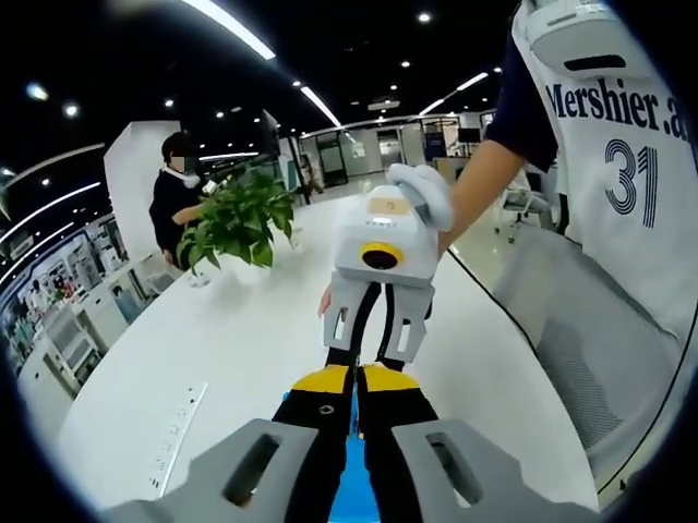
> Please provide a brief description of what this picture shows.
Two hand-held gripper devices meet tip to tip over a white table in an office, with people and a plant nearby.
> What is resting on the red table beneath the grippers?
The table beneath the grippers is white, not red.
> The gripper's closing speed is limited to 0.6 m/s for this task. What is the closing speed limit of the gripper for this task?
The closing speed limit of the gripper is 0.6 m/s.
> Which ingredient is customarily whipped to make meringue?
Egg whites
> In terms of distance to the camera, which is greater: the point at x=288, y=197 or the point at x=442, y=132?
The point at x=442, y=132.
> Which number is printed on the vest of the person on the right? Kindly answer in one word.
31
> Is the point at x=290, y=337 farther from the camera than the leafy plant at x=238, y=223, or is it the other way around?
The leafy plant at x=238, y=223.
